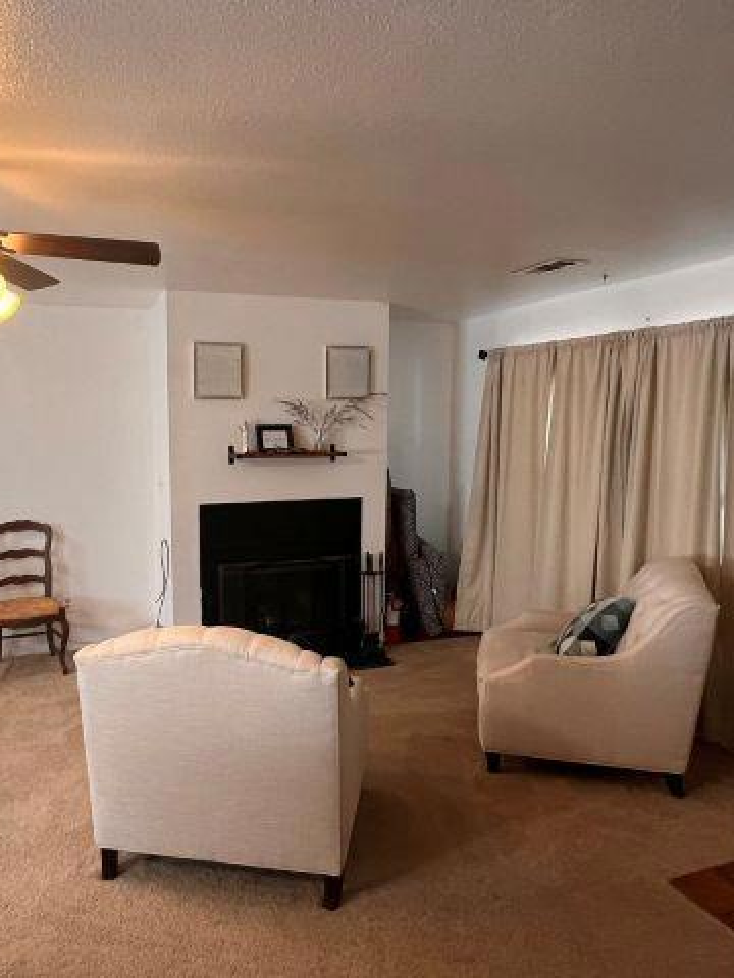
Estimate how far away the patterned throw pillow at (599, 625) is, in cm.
312.1
